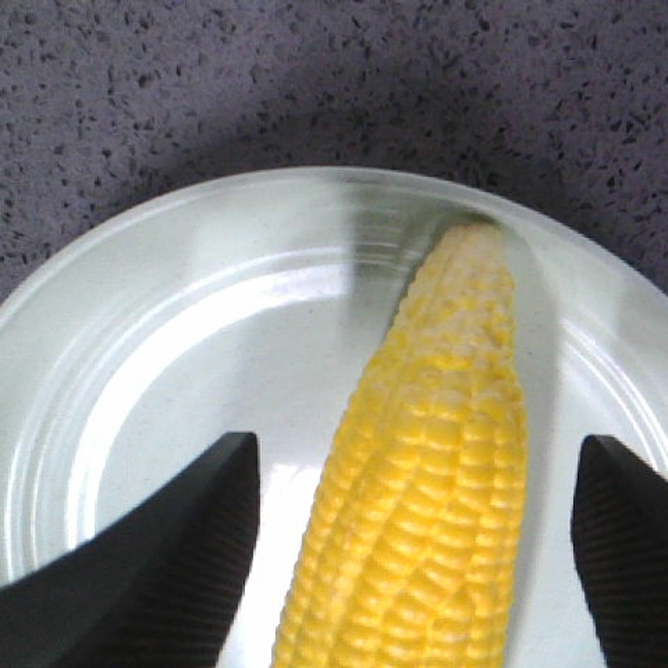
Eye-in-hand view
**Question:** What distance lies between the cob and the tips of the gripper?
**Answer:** The gap from the gripper tips to the cob is around 2.0 centimeters.

